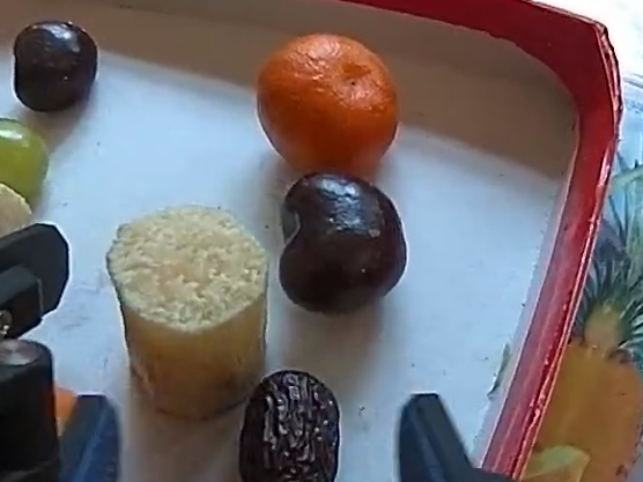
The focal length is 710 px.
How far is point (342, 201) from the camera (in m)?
0.141
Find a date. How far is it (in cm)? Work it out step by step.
Position in the image: (287, 442)
Edges: (238, 440), (340, 440)
Size in pixels = 340 - 238 = 102 px
Physical size: about 1.9 cm
Distance = focal length * physical size / size in pixels = 710 * 1.9 / 102 = 13.2 cm
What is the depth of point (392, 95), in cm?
15.9
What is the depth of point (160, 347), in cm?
12.5
